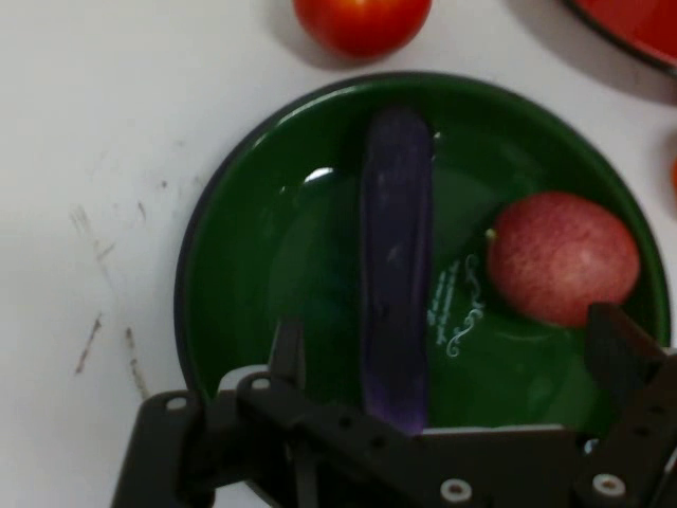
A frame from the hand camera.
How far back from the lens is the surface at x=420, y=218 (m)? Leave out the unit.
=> 0.283
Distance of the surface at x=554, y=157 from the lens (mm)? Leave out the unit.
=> 315
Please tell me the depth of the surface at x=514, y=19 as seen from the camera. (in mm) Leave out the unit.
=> 366
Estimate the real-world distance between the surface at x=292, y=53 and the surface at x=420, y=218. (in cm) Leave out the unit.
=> 13.3
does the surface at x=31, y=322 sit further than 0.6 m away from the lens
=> no
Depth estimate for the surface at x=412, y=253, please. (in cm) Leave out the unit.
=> 27.9
